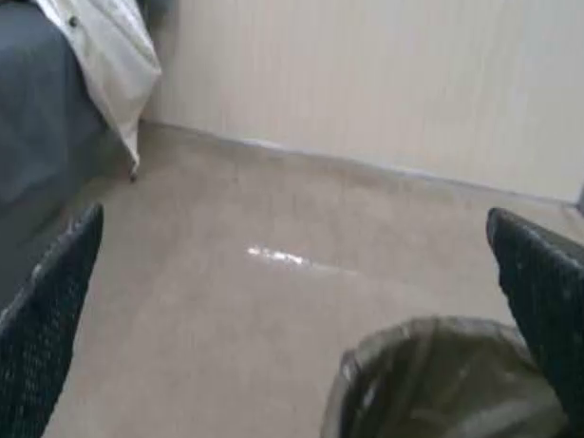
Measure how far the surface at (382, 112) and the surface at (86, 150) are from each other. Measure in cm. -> about 70.9 centimetres
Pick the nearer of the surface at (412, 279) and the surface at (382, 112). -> the surface at (412, 279)
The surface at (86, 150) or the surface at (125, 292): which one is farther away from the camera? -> the surface at (86, 150)
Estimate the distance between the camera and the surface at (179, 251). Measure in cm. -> about 82.9 centimetres
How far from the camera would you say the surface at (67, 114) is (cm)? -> about 76.3 centimetres
